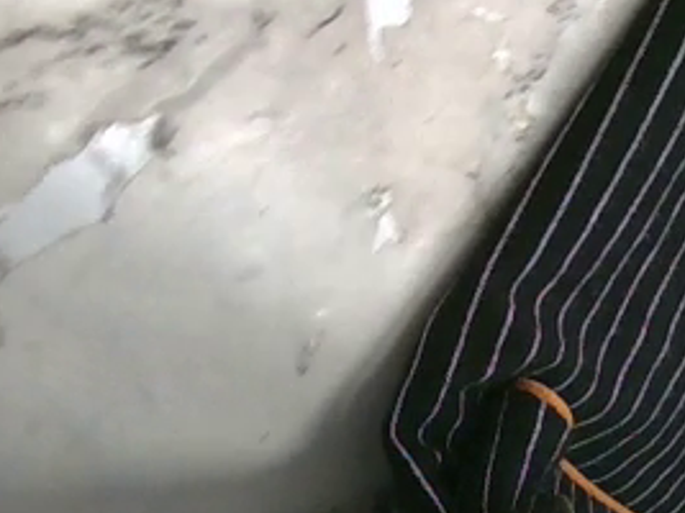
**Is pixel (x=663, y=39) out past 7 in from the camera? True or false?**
false

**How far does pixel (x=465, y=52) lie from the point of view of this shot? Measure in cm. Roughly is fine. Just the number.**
13

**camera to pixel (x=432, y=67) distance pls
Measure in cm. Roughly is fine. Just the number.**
12

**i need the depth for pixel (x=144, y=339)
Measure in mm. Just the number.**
115

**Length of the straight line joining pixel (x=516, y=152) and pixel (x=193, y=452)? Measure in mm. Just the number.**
57

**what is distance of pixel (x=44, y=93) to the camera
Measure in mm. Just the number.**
100

